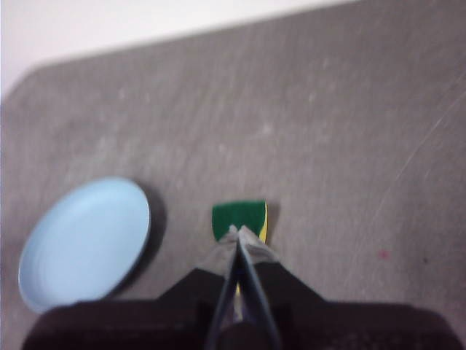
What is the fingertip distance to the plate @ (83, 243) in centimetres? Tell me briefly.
41.8 centimetres.

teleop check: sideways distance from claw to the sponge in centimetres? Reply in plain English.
0.1 centimetres to the right to line up with the sponge.

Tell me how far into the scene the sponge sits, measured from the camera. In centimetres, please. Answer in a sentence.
It's about 38.3 centimetres away.

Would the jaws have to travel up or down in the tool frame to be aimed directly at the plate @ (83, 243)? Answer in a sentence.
For pointing at the plate @ (83, 243), the required vertical shift in the end effector's frame is down.

